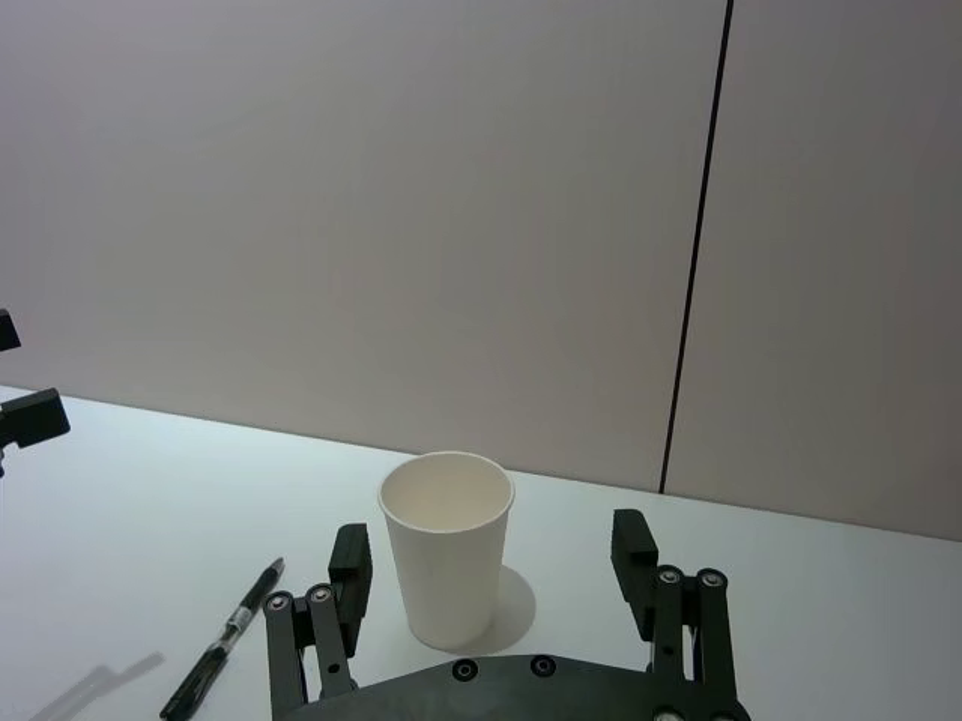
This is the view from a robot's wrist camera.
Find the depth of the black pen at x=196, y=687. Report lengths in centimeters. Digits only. 37.7
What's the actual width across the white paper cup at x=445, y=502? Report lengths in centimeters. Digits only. 7.2
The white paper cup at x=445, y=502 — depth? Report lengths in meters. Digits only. 0.438
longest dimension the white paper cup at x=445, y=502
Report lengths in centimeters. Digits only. 13.2
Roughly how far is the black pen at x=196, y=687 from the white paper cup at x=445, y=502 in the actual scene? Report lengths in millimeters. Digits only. 199
